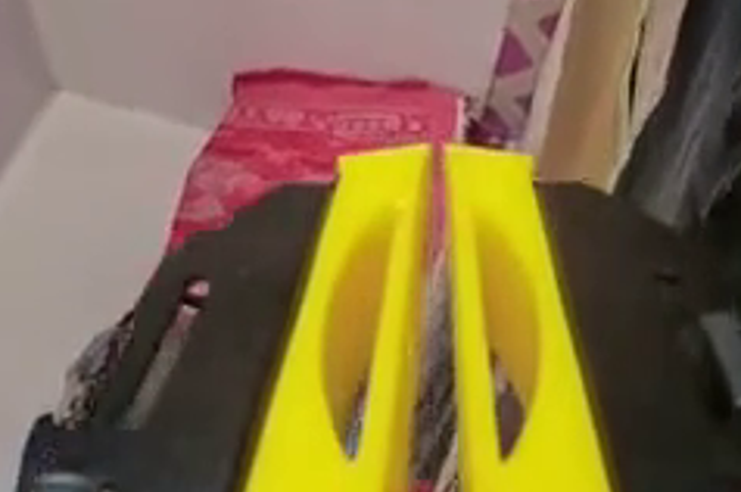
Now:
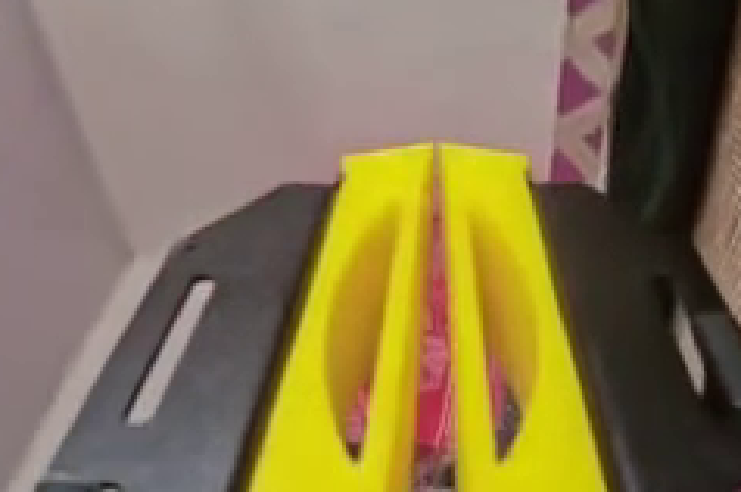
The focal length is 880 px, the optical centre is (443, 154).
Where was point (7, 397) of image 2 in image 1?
out of view
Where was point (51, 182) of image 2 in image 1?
out of view
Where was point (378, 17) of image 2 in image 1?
out of view
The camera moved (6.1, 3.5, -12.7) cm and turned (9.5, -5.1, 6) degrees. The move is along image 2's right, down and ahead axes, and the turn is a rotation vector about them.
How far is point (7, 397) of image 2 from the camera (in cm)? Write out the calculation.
Same point in image 1: out of view, so can't triangulate
Depth ≈ 309.9 cm
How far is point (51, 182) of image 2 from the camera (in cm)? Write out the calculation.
Same point in image 1: out of view, so can't triangulate
Depth ≈ 317.1 cm
